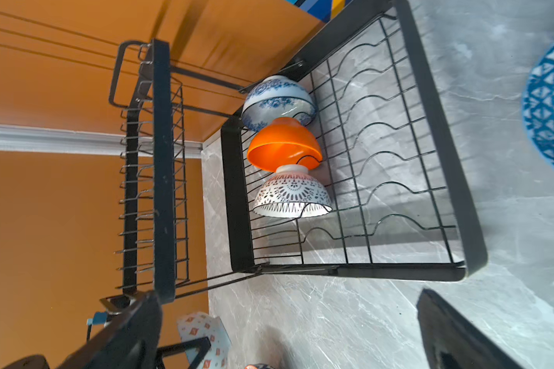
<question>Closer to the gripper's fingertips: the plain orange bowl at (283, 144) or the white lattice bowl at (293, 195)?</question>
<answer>The white lattice bowl.</answer>
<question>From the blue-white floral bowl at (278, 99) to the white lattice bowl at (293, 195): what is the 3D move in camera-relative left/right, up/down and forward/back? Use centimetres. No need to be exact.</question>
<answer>Right 2 centimetres, then down 12 centimetres, then back 5 centimetres.</answer>
